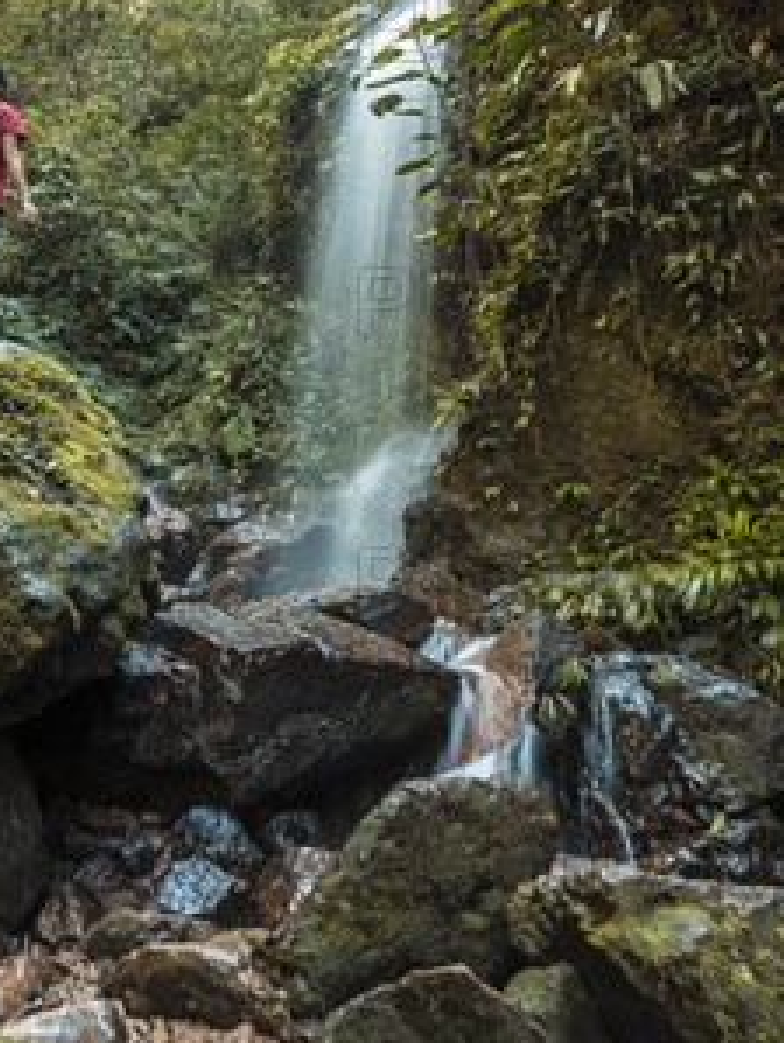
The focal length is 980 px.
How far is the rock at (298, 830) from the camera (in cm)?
482.2
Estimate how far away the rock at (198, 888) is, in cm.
435.5
